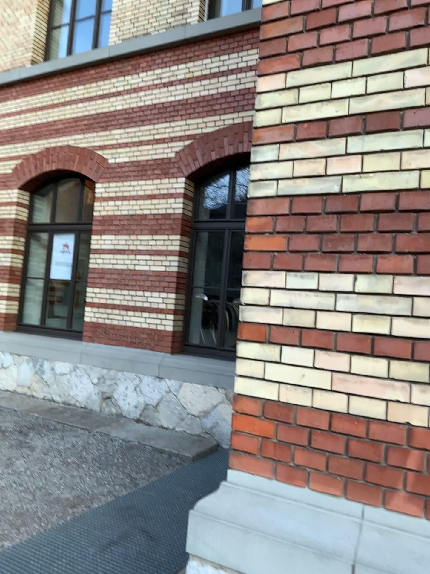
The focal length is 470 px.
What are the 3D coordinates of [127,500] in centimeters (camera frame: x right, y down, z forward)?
(-71, 181, 391)

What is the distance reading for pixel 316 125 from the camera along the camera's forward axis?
1.78m

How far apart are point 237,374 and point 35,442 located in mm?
3918

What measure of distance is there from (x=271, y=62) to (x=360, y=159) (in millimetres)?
563

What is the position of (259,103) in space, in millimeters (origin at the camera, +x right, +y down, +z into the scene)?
(184, -716, 1916)

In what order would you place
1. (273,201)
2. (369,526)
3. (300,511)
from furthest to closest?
(273,201), (300,511), (369,526)

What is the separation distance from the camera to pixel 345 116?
173 cm

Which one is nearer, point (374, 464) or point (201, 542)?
point (374, 464)

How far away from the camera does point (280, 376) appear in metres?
1.76

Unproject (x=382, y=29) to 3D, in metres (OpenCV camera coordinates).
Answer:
(0.60, -0.90, 1.70)

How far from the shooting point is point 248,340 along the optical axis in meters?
1.85

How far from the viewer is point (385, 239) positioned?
1628 mm

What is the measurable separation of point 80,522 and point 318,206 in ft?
9.81

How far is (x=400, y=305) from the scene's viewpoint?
1584mm

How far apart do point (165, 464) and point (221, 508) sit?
122 inches

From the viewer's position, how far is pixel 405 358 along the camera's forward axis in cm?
156

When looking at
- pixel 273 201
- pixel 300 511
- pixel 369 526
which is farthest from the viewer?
pixel 273 201

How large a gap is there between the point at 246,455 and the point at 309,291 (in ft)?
2.18

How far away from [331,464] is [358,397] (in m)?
0.26

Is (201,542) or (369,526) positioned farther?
(201,542)

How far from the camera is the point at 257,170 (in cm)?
188

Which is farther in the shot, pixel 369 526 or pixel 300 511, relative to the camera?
pixel 300 511

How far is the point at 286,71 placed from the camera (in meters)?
1.85
